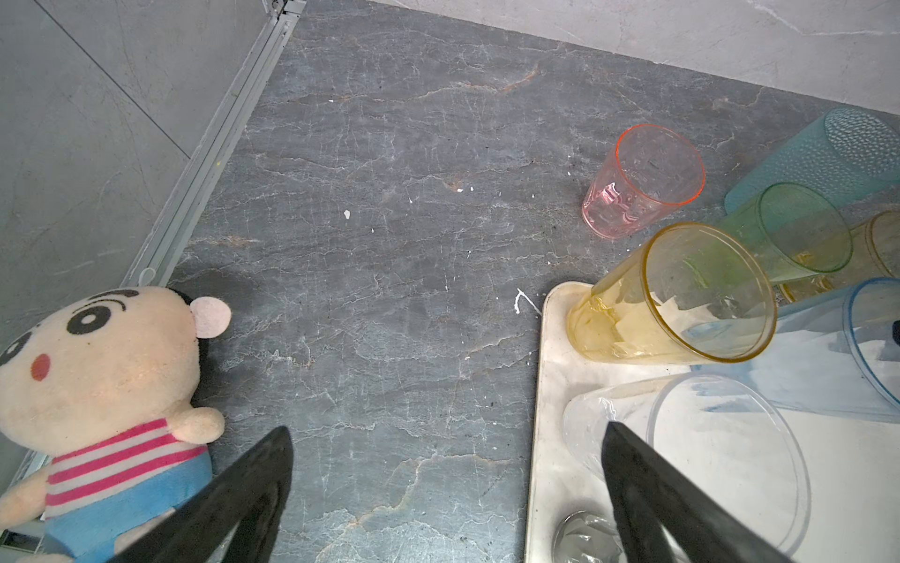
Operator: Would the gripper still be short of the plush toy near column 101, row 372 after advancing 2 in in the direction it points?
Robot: yes
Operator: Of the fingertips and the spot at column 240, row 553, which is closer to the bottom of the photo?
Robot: the spot at column 240, row 553
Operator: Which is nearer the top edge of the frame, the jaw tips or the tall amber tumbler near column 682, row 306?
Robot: the tall amber tumbler near column 682, row 306
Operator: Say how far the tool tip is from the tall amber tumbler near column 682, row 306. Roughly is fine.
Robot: 9 in
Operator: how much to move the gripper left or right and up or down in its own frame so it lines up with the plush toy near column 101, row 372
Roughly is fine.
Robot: 9 in left, then 2 in down
